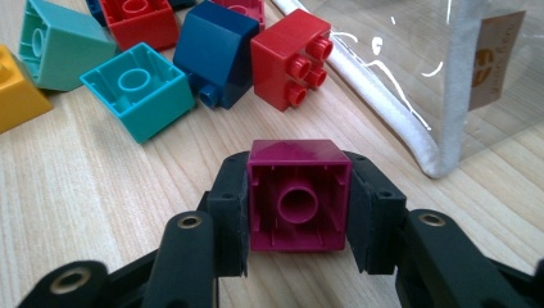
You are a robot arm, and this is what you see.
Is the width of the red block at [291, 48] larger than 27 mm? yes
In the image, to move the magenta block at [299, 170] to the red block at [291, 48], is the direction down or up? up
